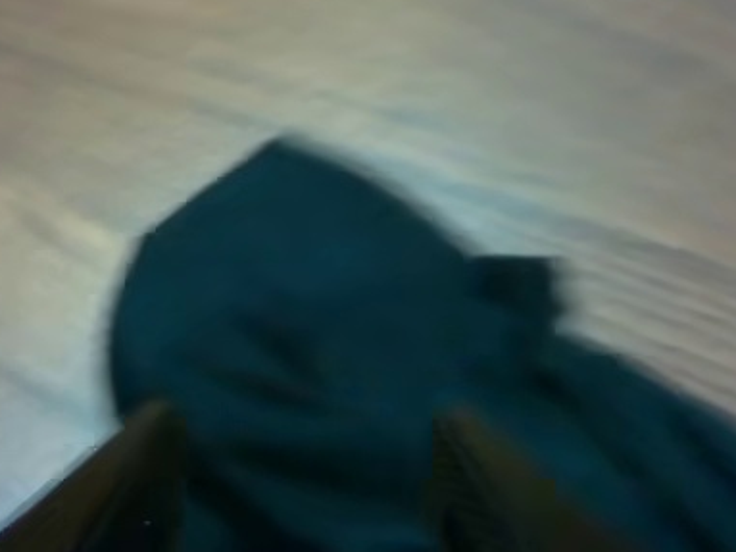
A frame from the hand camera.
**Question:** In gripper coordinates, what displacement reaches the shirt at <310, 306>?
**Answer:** 0.002 metres right, 0.088 metres down and 0.168 metres forward

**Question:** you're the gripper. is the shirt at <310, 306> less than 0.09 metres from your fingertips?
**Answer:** no

